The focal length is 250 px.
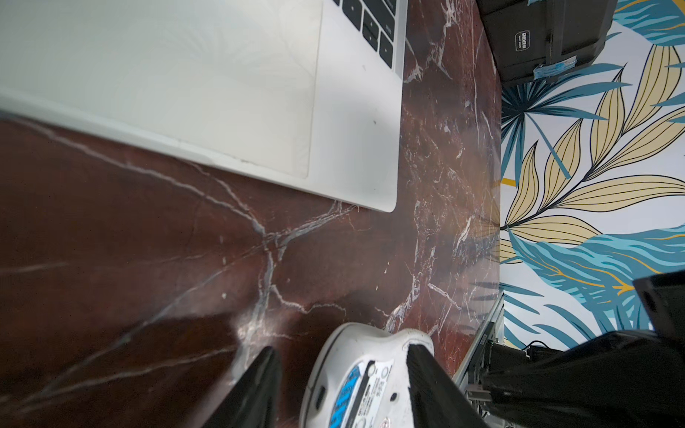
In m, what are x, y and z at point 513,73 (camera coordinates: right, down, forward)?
(0.402, -0.309, 0.582)

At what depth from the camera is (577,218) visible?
610 mm

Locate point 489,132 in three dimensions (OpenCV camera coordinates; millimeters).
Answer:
(309, -160, 521)

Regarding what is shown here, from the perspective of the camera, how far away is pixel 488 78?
50.3 cm

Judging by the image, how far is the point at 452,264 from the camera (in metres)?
0.324

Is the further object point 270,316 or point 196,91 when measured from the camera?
point 270,316

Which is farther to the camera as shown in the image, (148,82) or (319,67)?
(319,67)

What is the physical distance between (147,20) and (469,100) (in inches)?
16.50

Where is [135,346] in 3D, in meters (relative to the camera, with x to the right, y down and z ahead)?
(-0.062, 0.037, 0.075)

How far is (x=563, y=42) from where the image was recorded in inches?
18.57

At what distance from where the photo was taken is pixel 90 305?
0.220ft

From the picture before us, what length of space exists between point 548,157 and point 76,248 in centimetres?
84.7

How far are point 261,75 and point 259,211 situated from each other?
2.00 inches

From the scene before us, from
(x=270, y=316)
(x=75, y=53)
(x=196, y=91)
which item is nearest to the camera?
(x=75, y=53)

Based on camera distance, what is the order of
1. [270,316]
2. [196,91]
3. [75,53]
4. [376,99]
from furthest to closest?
[376,99]
[270,316]
[196,91]
[75,53]

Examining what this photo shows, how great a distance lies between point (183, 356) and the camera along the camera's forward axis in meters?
0.085

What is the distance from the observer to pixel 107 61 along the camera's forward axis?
0.213 ft

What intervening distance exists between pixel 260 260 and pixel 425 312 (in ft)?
0.673

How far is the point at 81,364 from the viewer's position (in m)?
0.066

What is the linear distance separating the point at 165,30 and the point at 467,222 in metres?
0.404

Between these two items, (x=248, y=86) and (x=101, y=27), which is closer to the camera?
(x=101, y=27)

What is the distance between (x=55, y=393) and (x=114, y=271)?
0.095ft

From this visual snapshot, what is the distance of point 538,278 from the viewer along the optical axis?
663mm
